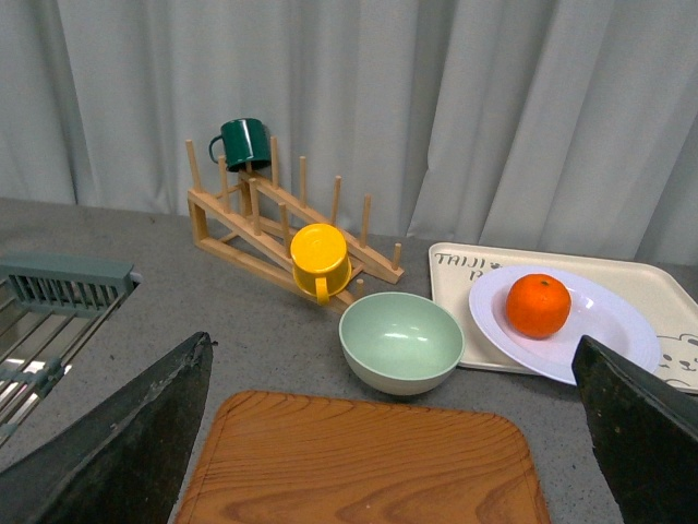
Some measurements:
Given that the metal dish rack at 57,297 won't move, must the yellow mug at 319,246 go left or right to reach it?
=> left
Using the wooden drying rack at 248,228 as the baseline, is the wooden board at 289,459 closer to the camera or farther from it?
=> closer
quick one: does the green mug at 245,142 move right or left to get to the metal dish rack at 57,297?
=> left
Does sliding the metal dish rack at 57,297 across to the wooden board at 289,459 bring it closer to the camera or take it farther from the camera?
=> closer
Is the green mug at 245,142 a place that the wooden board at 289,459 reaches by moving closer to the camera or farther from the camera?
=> farther
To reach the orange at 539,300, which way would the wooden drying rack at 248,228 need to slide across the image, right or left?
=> right
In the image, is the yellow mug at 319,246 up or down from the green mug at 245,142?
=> down
